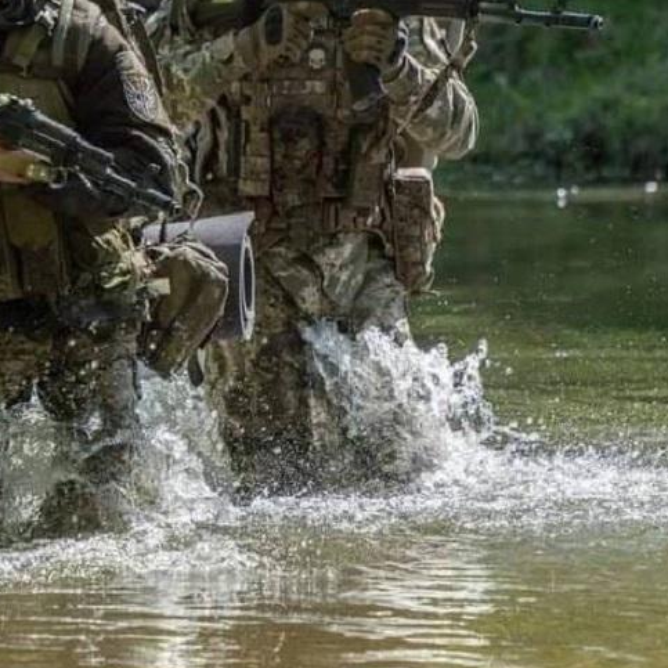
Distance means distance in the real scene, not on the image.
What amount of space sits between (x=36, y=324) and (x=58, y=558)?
55 centimetres

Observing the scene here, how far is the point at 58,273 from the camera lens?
52.5 feet

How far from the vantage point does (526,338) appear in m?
25.4

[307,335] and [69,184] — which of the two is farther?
[307,335]

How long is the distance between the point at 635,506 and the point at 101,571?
253cm

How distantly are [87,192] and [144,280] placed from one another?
0.92m

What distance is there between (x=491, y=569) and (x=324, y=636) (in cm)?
170

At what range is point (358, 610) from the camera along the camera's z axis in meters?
15.3

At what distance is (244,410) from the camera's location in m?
19.0

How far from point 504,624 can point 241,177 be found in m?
4.20

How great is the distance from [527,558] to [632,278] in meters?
12.0

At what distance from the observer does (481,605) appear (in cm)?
1542

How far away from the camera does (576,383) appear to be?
76.6ft

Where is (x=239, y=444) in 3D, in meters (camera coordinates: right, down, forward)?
(-0.26, 0.30, 18.96)

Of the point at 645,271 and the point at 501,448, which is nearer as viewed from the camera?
the point at 501,448

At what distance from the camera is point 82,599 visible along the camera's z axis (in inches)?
610

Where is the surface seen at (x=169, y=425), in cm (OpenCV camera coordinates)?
(-44, 25, 1870)

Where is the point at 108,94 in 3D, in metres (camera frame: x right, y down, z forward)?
(-0.52, -0.55, 16.10)

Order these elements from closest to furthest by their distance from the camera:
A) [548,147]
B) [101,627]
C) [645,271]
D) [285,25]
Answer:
[101,627] → [285,25] → [645,271] → [548,147]

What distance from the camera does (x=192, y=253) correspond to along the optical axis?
1681cm

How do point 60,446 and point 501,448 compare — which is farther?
point 501,448

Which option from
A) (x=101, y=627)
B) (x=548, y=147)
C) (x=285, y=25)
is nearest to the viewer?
(x=101, y=627)

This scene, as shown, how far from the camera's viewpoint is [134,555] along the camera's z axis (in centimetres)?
1638
